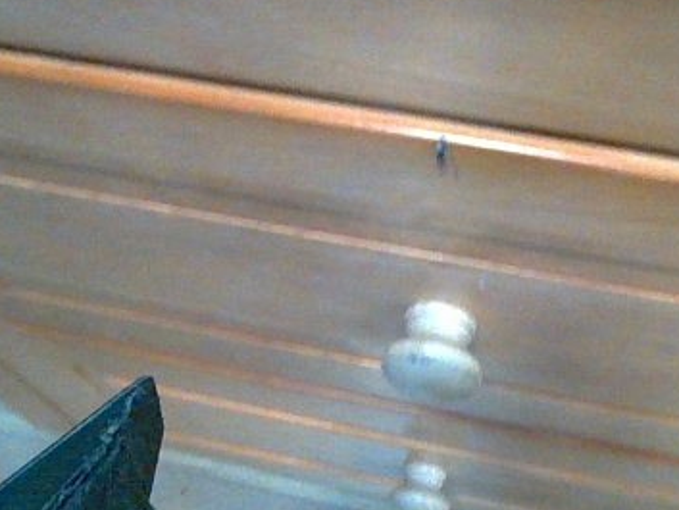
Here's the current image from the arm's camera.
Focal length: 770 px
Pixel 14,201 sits 19 cm from the camera.
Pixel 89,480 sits 8 cm from the camera.
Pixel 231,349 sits 24 cm from the camera.
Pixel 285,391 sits 27 cm from the camera.
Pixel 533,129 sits 12 cm from the camera.
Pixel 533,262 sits 16 cm from the camera.
